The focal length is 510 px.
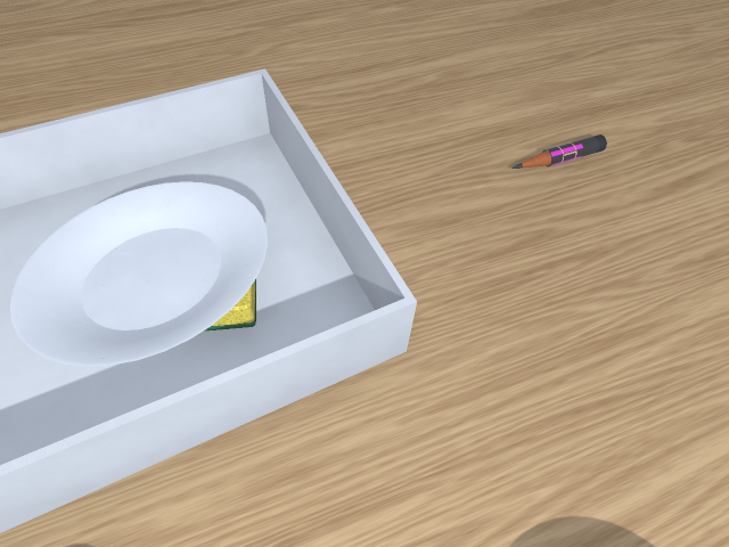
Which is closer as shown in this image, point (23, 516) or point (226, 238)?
point (23, 516)

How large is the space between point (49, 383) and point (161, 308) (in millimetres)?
108

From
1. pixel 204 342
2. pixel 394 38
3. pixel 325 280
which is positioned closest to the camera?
pixel 204 342

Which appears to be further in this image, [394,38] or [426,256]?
[394,38]

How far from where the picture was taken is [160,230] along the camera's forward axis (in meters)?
0.426

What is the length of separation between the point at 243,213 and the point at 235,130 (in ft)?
0.537

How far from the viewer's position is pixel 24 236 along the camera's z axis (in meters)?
0.463

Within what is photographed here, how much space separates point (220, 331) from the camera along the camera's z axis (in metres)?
0.413

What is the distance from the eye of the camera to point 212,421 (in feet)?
1.130

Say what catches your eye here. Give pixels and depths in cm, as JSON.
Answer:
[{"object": "marker", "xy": [566, 152], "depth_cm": 53.4}, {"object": "plate", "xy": [138, 274], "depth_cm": 39.3}]

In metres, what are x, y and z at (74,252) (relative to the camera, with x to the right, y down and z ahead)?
(-0.230, -0.017, 0.405)

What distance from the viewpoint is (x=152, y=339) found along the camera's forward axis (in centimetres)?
33.8

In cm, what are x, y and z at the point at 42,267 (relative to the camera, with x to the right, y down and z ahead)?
(-24.5, -0.5, 38.8)

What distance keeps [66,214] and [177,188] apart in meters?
0.127

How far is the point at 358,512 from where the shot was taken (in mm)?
341

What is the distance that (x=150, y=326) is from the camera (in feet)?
1.169

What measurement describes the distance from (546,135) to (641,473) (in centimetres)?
36.6

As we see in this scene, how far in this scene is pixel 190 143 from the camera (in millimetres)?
520
